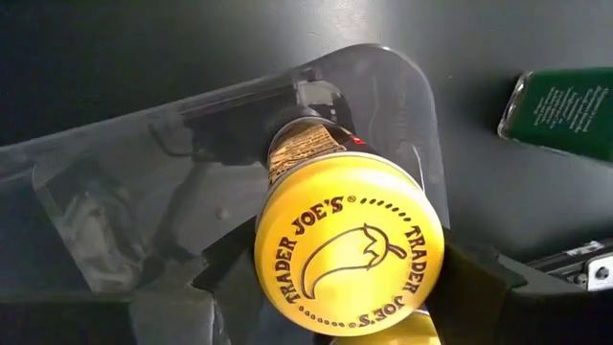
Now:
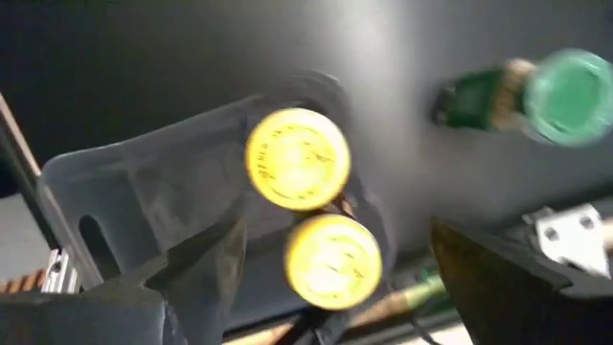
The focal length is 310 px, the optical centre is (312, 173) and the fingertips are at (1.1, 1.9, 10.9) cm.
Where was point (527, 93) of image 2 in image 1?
out of view
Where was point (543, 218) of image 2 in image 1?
[596, 256]
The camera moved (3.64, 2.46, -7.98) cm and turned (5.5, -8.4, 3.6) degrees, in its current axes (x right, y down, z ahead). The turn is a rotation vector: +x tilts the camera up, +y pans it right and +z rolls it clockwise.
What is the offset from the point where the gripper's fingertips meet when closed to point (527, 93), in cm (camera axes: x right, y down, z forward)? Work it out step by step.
In image 1: out of view, so can't triangulate
Depth ≈ 15.7 cm
Right of the camera = (x − centre x) × depth / focal length = (527 − 312) × 15.7 / 310 = 10.9 cm
Down from the camera = (y − centre y) × depth / focal length = (93 − 173) × 15.7 / 310 = -4.1 cm
From the fingertips = (right, down, depth) − fingertips = (10.9, -4.1, 15.7) − (1.1, 1.9, 10.9) = (9.8, -6.0, 4.8) cm
Between the fingers? no
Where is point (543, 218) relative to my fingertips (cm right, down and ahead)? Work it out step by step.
In image 1: (596, 256)
Lens distortion: small
Without the rotation = (596, 256) rotated by (-5.5, 8.4, -3.6) degrees = (712, 283)
Disparity in x = 712 − 543 = 169 px
Pixels from centre = 712 − 312 = 400 px
Depth = (focal length × move right − pixels from centre × move ahead) / disparity = (310 × 3.64 − 400 × (-7.98)) / 169 = (1128.4 − (-3192)) / 169 = 4320.4 / 169 = 25.6 cm
Right of the camera ≈ 19.3 cm
Down from the camera ≈ 3.8 cm
From the fingertips = (right, down, depth) − fingertips = (19.3, 3.8, 25.6) − (1.1, 1.9, 10.9) = (18.2, 1.9, 14.7) cm
Between the fingers? no
